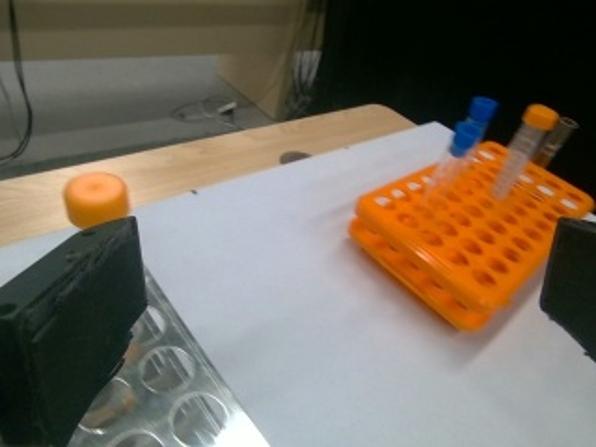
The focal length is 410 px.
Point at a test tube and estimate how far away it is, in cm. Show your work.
Location: (539, 118)
Endpoints: (491, 188), (547, 106)
Size in pixels = √((547 - 491)² + (188 - 106)²) = 99 px
True size ≈ 7.7 cm
Depth = focal length · true size / size in pixels = 410 · 7.7 / 99 = 31.9 cm
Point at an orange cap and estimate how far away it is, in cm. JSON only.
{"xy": [95, 190], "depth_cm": 14.1}
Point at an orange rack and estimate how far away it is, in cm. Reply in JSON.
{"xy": [462, 250], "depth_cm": 29.0}
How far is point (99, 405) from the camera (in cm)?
13.8
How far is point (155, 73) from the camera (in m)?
2.11
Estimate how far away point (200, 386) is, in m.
0.15
